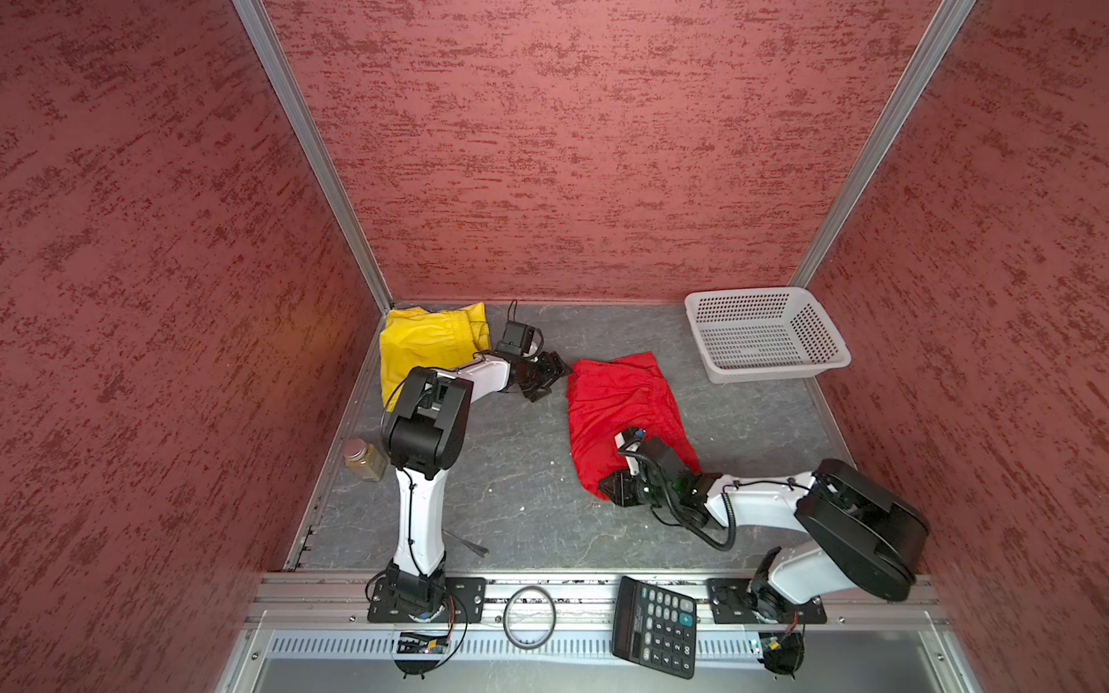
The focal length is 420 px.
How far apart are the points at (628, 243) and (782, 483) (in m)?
0.729
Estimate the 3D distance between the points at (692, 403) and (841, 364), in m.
0.356
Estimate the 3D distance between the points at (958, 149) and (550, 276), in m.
0.883
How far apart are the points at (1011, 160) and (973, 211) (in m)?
0.084
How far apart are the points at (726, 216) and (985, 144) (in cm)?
46.1
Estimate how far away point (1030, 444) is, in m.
0.613
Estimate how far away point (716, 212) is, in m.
1.037
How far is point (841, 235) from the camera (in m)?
1.044
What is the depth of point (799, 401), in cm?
104.7
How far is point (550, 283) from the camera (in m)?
1.206
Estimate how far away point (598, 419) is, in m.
0.938
